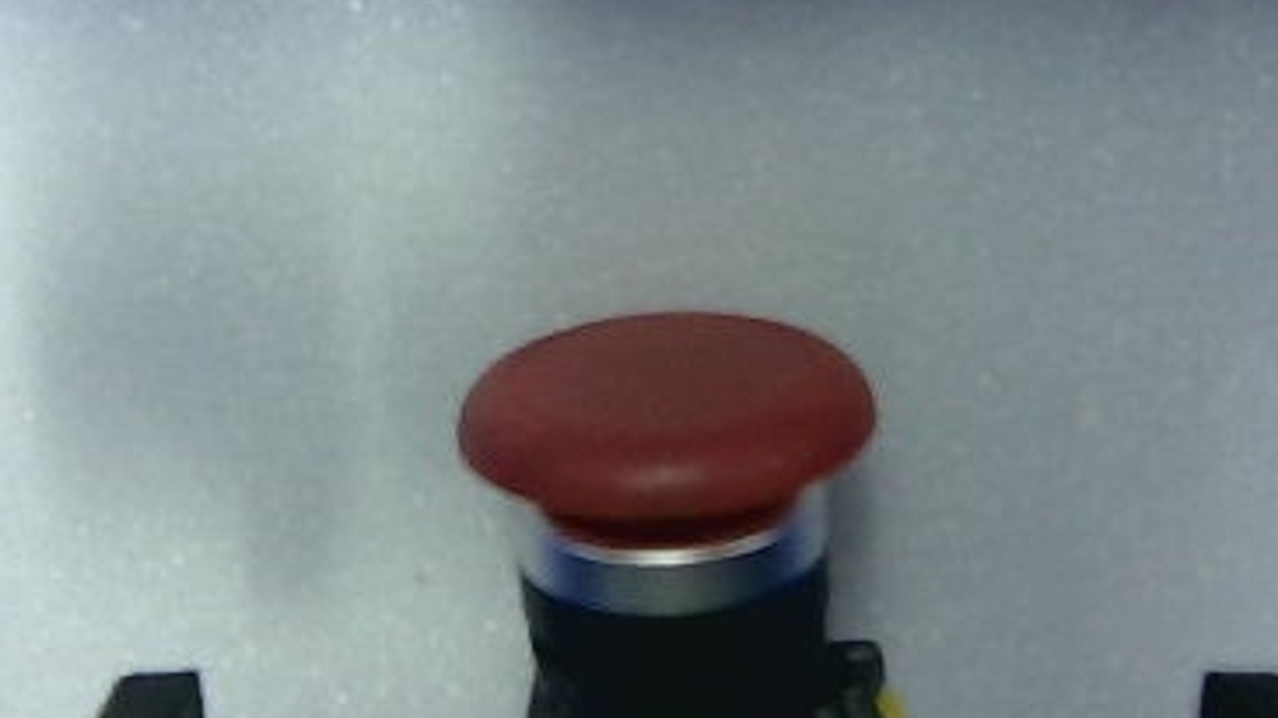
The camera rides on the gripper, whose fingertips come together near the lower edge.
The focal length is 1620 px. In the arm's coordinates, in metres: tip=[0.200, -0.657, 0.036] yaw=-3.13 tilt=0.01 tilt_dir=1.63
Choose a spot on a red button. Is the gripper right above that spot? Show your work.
Red button: at (670, 436)
Spot straight below the gripper: (716, 704)
Offset right in the image ≈ -0.005 m
Offset up in the image ≈ 0.032 m
Image right, in the arm's axes = (cos(yaw), sin(yaw)) = (cos(-3.13), sin(-3.13)) = (-1.000, -0.012)
Image up, in the arm's axes = (-sin(yaw), cos(yaw)) = (0.012, -1.000)
Move = offset right * image right + offset up * image up = -0.005 * (-1.000, -0.012) + 0.032 * (0.012, -1.000) = (0.005, -0.032) m
Goal = tip + move = (0.200, -0.657) + (0.005, -0.032) = (0.205, -0.689) m
Distance to move = sqrt(0.005^2 + (-0.032)^2) = 0.032 m
Lined up (within 0.02 m)? 0.032 >= 0.02, so no
